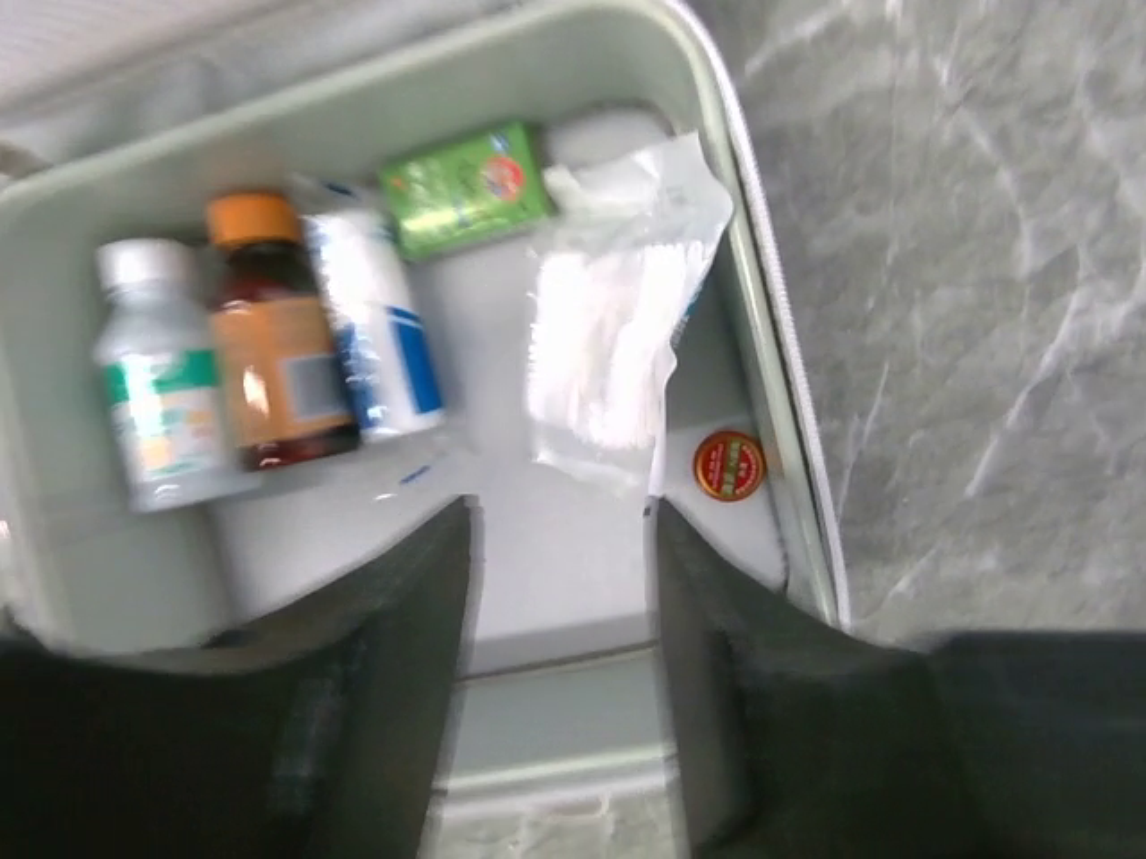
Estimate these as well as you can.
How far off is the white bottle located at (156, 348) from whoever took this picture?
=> 25.2 centimetres
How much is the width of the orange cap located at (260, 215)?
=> 1.8 centimetres
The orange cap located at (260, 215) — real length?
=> 3.1 centimetres
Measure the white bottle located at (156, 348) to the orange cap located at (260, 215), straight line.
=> 6.1 centimetres
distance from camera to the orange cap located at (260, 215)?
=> 25.3 centimetres
